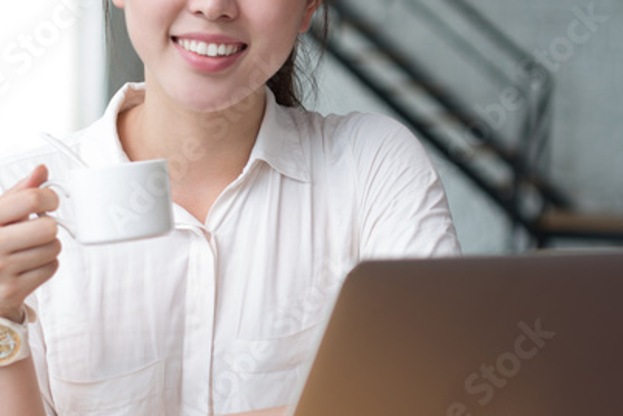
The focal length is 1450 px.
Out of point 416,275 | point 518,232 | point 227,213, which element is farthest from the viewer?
point 518,232

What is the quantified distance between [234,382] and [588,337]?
67 cm

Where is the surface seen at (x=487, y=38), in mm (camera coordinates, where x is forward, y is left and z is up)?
(9871, -1209, 1166)

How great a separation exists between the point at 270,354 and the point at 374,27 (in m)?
8.71

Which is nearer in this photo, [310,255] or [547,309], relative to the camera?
[547,309]

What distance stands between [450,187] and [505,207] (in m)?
1.18

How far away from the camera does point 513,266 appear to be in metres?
0.91

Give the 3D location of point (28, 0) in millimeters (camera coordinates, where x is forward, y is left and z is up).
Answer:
(9892, 1937, 1418)

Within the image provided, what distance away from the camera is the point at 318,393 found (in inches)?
34.8

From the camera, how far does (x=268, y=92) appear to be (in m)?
1.66

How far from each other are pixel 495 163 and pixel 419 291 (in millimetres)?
8815

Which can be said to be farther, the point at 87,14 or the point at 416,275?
the point at 87,14

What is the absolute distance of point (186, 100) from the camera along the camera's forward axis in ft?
4.96

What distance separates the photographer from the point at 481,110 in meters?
9.91

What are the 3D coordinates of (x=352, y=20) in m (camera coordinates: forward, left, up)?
(9.83, -0.28, 1.28)

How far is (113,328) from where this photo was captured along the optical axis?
5.09ft

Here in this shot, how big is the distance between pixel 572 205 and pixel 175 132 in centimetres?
820

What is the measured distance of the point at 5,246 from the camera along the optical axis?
47.2 inches

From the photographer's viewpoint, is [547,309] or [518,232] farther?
[518,232]

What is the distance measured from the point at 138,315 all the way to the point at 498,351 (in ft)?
2.28

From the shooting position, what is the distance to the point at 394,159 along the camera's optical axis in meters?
1.62

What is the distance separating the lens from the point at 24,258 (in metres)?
1.21

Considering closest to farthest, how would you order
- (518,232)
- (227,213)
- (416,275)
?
(416,275) < (227,213) < (518,232)
